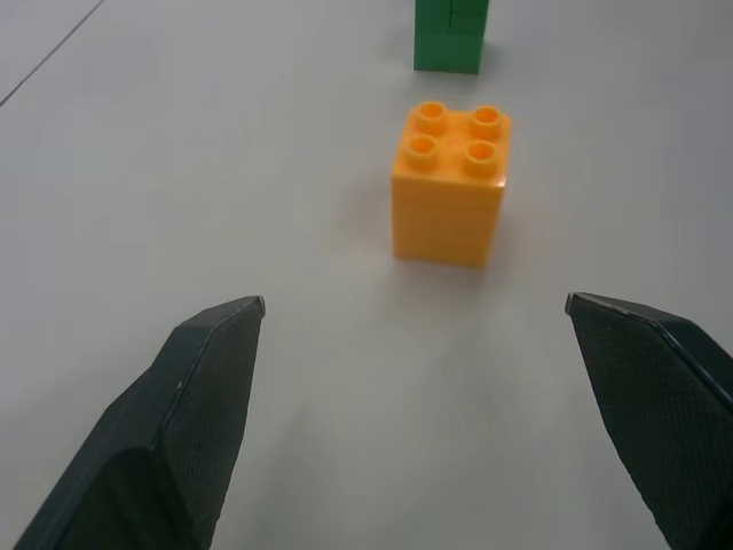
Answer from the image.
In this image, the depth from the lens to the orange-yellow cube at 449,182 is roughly 0.123 metres.
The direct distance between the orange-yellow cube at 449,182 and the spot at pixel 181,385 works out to 0.087 metres.
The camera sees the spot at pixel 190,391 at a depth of 0.063 metres.
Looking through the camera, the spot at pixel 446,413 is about 0.116 metres away.
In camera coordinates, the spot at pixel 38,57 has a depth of 0.256 metres.
